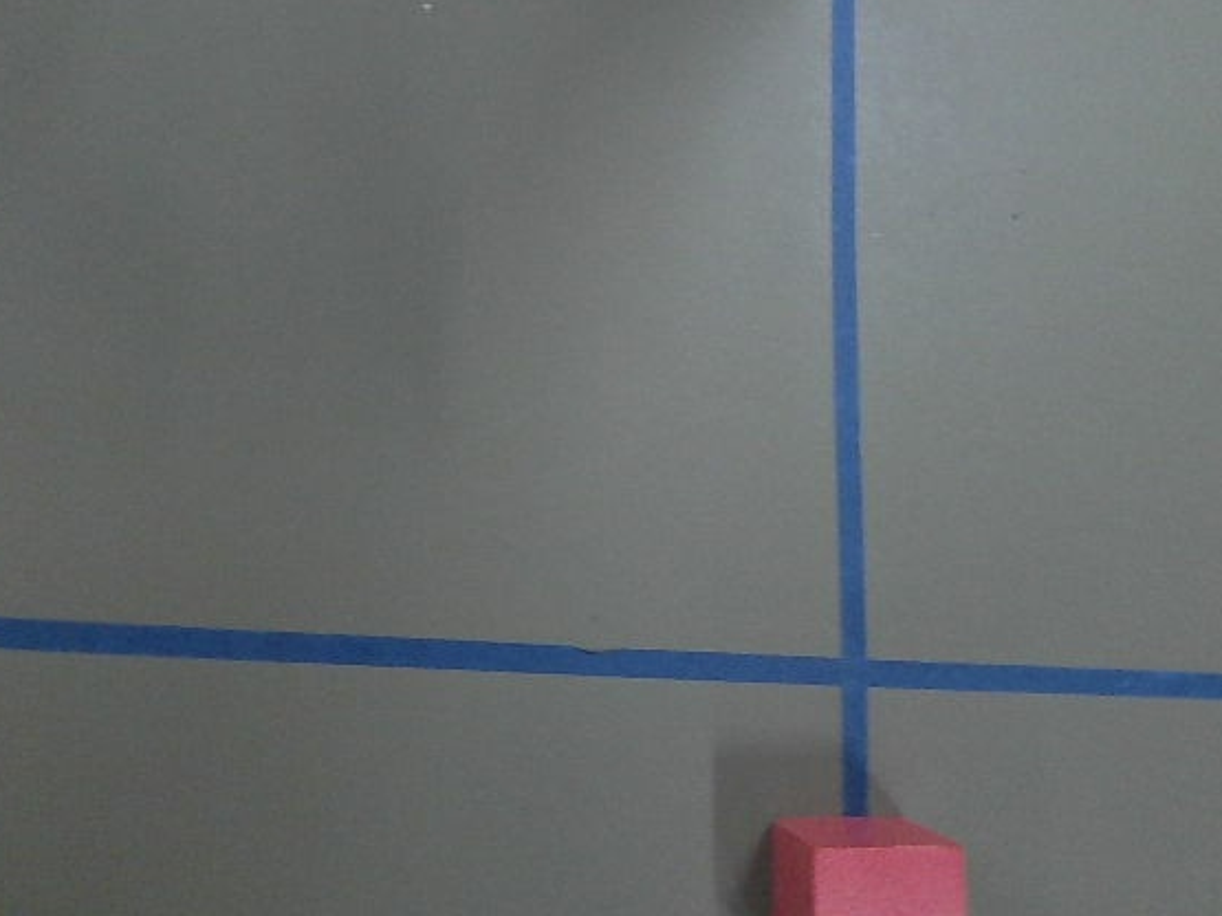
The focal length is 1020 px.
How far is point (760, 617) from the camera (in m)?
0.38
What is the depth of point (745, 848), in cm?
35.9
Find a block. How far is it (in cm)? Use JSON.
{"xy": [837, 866], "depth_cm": 31.5}
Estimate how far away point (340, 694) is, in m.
0.35
